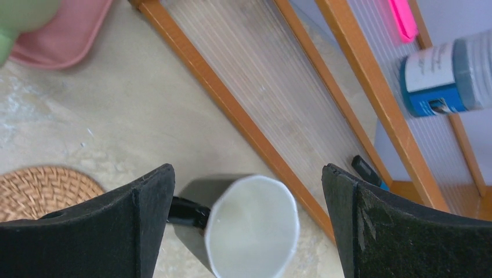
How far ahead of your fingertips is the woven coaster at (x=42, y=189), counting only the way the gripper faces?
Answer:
approximately 13 mm
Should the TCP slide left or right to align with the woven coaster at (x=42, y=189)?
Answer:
left
